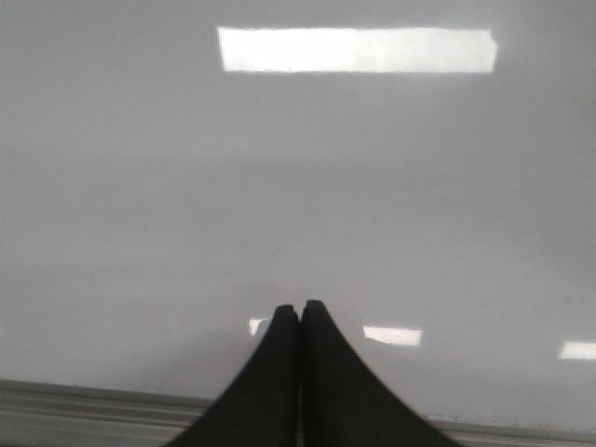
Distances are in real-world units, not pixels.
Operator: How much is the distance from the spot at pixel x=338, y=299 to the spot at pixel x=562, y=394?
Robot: 3.5 inches
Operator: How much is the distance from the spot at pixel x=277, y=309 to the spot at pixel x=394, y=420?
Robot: 1.9 inches
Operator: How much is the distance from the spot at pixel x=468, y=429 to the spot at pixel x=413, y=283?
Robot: 2.2 inches
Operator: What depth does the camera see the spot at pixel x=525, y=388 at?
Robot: 6.6 inches
